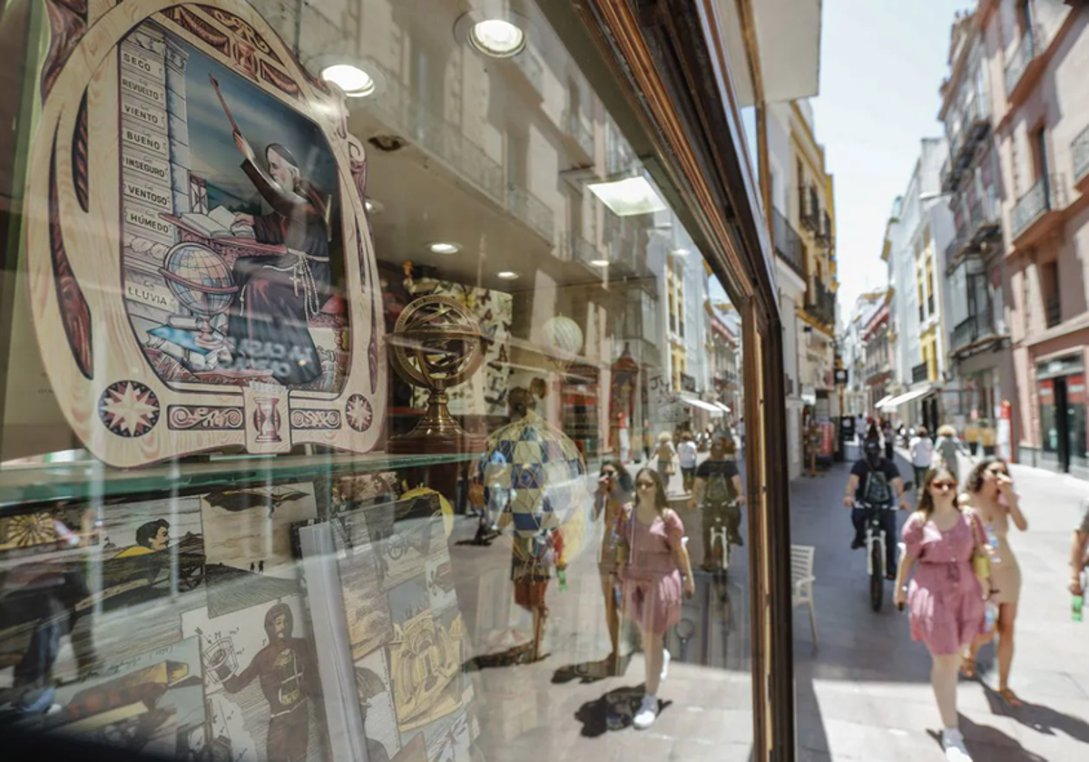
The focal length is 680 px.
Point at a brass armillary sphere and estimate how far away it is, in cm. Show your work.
Location: (436, 369)
Edge pixels: (435, 452), (436, 296)
Span in pixels = √((436 - 435)² + (452 - 296)²) = 156 px
True span ≈ 33.4 cm
Distance = focal length × true span / span in pixels = 680 × 33.4 / 156 = 145.6 cm
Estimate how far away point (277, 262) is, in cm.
107.8
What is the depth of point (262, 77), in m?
1.074
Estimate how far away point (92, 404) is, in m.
0.920
